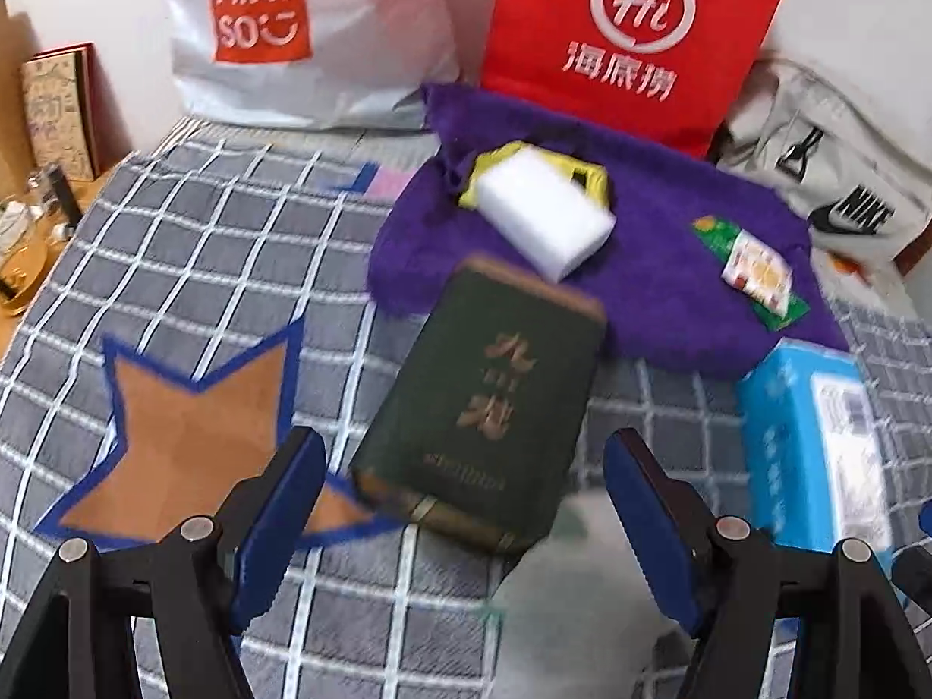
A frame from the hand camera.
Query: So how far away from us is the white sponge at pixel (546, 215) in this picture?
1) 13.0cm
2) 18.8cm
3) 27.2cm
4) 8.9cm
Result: 3
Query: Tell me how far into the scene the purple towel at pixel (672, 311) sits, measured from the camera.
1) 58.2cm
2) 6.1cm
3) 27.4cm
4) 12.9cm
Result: 3
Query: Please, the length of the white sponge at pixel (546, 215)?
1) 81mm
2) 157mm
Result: 1
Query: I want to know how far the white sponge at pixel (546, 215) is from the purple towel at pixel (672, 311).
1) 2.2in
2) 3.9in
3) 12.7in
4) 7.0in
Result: 2
